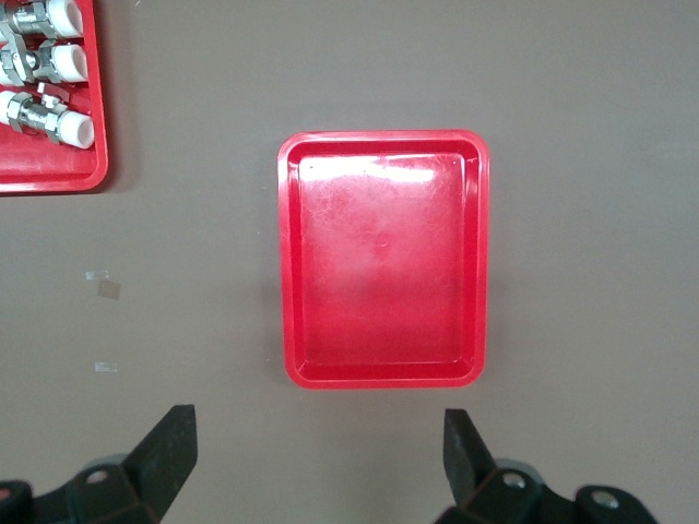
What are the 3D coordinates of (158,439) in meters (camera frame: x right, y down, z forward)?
(-0.057, 0.052, 0.124)

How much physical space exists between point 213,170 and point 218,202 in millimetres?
42

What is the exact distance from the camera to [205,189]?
55.8cm

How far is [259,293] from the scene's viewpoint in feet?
1.887

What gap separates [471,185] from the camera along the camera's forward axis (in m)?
0.546

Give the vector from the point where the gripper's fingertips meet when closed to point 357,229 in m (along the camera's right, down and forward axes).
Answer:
(0.018, -0.105, 0.399)

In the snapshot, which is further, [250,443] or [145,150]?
[250,443]

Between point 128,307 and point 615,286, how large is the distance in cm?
66.7

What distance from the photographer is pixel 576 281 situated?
0.570m

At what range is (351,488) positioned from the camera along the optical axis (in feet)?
2.006

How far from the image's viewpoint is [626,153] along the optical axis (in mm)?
547

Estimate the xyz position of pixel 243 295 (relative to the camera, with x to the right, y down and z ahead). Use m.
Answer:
(-0.149, 0.043, 0.576)

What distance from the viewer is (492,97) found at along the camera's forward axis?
1.771ft

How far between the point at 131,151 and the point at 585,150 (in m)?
0.595

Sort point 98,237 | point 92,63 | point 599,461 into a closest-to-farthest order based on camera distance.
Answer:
point 92,63 → point 98,237 → point 599,461

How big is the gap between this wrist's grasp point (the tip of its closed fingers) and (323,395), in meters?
0.449

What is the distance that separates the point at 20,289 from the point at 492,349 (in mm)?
655

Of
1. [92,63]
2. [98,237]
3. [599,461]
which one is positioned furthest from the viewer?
[599,461]

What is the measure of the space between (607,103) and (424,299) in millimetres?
347

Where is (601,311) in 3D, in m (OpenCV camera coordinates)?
(0.341, 0.066, 0.575)

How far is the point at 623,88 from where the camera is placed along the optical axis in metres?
0.537

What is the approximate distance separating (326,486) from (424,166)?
1.554 feet

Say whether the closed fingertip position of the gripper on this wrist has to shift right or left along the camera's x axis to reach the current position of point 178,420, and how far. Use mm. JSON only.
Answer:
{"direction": "left", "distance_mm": 45}

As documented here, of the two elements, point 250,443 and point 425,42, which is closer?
point 425,42

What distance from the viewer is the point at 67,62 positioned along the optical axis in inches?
19.59

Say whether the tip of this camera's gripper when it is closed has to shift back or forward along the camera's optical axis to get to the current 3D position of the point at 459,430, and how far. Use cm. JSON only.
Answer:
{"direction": "back", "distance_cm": 3.4}

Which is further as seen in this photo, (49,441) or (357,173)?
(49,441)
